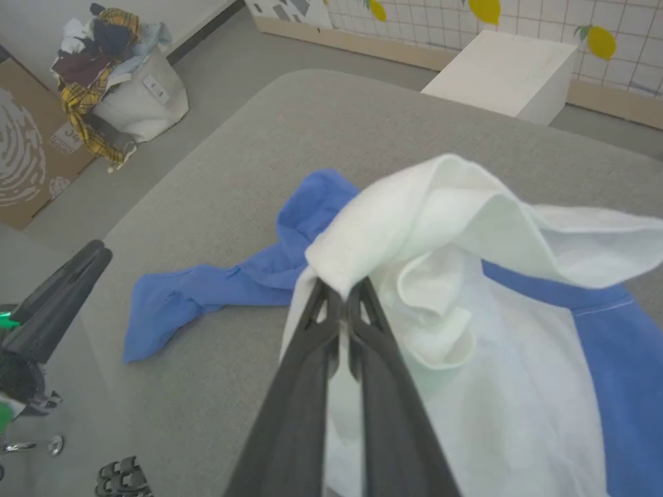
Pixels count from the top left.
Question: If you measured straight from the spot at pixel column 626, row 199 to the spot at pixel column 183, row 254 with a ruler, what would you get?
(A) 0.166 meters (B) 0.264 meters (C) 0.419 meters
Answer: C

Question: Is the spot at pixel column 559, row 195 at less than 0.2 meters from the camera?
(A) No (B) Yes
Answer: A

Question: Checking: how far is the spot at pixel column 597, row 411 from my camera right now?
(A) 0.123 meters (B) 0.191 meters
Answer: B

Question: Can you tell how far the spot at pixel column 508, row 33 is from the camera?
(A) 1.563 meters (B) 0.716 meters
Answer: B

